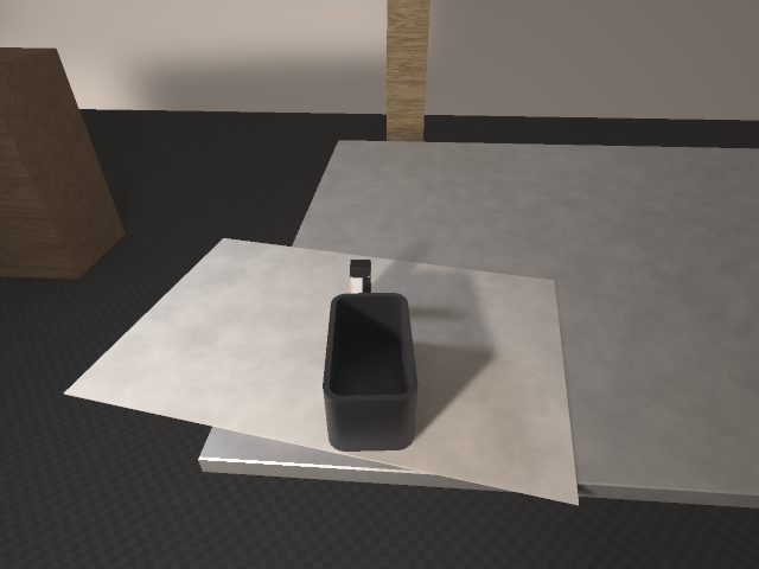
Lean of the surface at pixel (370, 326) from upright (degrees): 0
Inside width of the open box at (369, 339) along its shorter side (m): 0.089
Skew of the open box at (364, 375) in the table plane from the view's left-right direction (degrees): 89
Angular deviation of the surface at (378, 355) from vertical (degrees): 90
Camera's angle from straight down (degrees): 54
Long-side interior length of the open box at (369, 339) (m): 0.175
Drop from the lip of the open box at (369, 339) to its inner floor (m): 0.081
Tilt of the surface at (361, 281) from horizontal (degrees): 90
